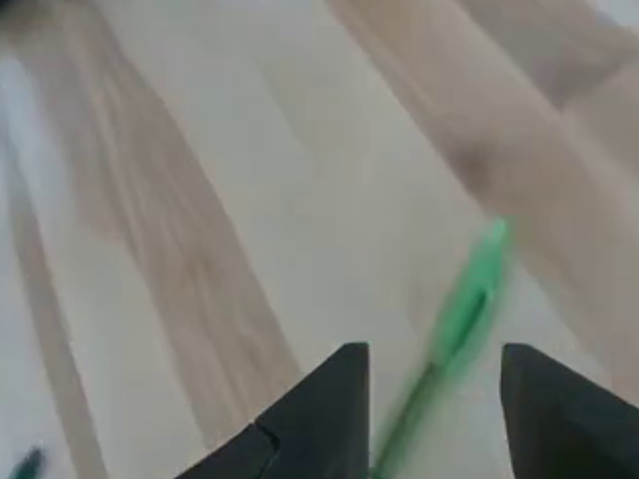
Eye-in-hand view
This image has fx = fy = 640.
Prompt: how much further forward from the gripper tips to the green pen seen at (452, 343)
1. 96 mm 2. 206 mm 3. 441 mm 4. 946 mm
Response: 1. 96 mm

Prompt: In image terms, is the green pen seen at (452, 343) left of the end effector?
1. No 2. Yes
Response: 1. No

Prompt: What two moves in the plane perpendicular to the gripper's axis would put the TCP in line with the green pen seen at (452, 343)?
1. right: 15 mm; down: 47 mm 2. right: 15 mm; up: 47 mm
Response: 1. right: 15 mm; down: 47 mm

